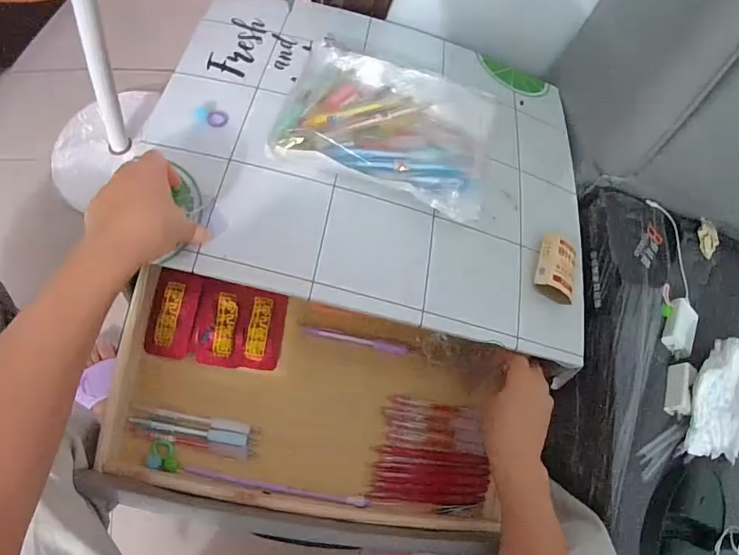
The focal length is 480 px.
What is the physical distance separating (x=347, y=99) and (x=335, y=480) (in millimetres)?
400

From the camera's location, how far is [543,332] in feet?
1.488

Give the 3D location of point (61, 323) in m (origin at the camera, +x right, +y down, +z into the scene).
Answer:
(-0.174, 0.023, 0.233)

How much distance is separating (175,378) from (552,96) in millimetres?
595

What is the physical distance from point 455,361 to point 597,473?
217 millimetres

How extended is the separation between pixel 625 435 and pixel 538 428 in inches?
5.60

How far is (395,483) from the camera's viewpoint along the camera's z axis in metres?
0.481

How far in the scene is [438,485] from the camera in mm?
493

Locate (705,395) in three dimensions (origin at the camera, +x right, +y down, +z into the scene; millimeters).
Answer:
(397, 121, 446)

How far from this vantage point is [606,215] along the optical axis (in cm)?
55.1

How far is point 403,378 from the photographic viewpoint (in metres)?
0.528

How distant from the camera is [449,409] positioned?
20.87 inches

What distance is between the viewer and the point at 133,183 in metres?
0.306

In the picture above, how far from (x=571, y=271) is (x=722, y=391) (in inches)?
11.12

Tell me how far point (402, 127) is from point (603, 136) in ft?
0.926

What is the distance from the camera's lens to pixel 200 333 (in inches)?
18.66

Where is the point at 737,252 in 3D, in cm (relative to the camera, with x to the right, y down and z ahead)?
(60.9, -5.9, 61.7)

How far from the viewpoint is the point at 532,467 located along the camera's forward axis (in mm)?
374
